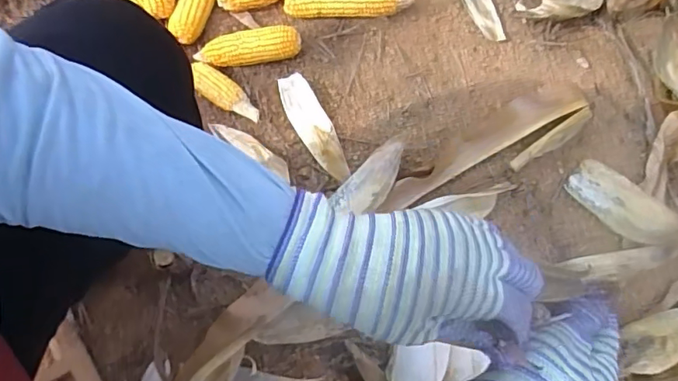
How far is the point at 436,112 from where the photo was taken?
0.771 metres

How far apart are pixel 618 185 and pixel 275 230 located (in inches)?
23.84

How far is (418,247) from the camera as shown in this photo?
281 mm

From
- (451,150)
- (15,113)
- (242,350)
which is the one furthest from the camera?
(451,150)

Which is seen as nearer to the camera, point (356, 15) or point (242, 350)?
point (242, 350)

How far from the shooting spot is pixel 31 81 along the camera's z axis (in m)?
0.256

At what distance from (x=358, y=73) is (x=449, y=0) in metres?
0.185

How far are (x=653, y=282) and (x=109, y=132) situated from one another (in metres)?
0.684

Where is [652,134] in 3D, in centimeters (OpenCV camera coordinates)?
(43.6, -7.9, 73.5)

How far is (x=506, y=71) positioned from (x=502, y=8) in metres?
0.103

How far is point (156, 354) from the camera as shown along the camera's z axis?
651 millimetres

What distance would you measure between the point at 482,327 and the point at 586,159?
1.746 ft

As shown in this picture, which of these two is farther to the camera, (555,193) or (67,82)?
(555,193)

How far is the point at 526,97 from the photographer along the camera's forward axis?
2.368 ft

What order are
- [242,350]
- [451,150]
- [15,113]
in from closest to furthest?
[15,113]
[242,350]
[451,150]

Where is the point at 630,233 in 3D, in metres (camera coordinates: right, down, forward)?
(0.383, 0.054, 0.706)

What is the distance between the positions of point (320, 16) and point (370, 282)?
60.9 centimetres

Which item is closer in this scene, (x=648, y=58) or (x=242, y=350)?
(x=242, y=350)

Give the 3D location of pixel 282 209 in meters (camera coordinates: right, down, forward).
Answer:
(-0.032, 0.010, 0.290)

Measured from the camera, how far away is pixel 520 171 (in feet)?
2.396

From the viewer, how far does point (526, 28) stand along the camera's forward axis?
0.792m

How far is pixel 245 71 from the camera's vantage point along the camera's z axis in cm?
79.2

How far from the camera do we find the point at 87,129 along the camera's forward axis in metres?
0.261
